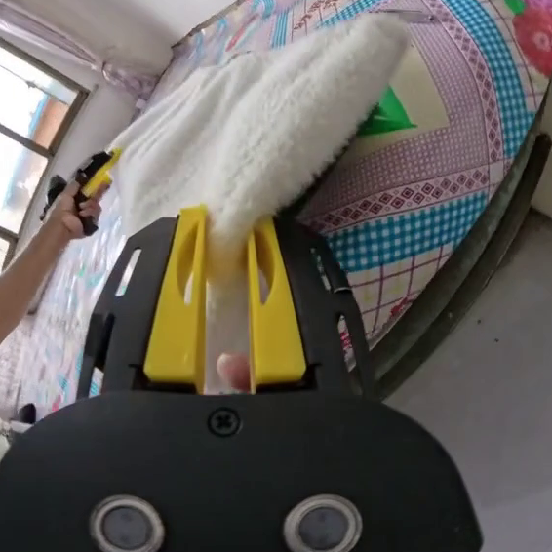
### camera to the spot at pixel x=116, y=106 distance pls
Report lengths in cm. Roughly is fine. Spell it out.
One hundred sixty-eight centimetres

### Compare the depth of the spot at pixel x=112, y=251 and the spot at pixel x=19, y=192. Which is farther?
The spot at pixel x=19, y=192

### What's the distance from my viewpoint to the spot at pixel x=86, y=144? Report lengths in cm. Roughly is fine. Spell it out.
One hundred seventy-two centimetres

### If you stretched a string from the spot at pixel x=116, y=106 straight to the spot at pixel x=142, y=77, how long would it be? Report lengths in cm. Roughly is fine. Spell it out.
Thirty-three centimetres

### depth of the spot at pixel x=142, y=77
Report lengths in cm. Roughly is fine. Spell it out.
One hundred sixty centimetres

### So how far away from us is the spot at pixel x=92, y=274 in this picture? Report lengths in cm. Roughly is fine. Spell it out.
One hundred eight centimetres

